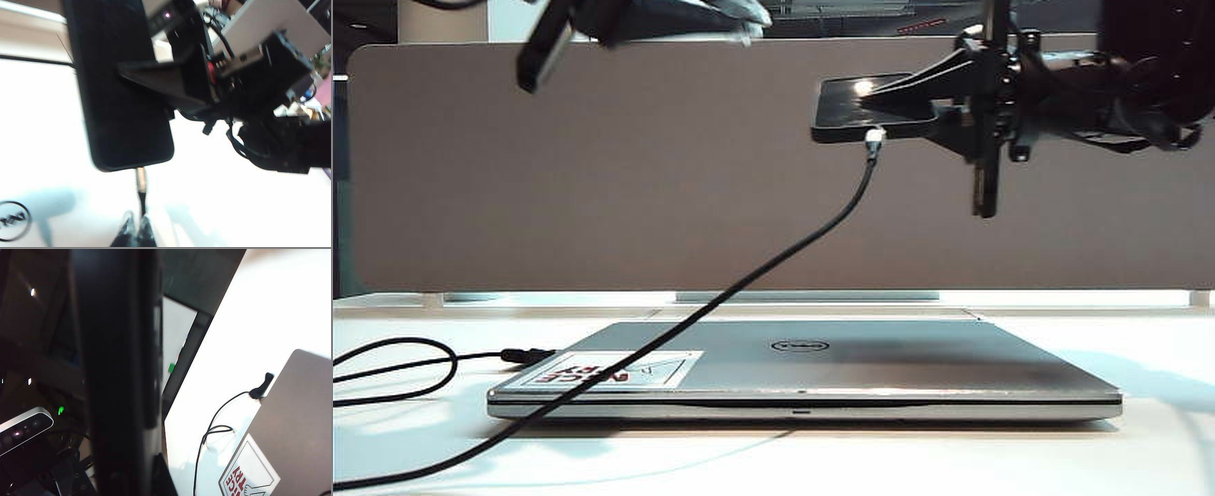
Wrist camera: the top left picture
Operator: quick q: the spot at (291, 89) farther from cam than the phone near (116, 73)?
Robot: Yes.
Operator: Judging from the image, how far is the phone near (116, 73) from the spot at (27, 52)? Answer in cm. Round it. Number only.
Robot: 33
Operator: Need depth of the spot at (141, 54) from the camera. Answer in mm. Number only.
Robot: 225
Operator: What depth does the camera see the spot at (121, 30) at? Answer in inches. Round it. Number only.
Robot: 9
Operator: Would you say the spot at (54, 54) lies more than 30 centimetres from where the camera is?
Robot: Yes.
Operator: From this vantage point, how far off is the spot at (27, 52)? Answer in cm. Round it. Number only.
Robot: 45
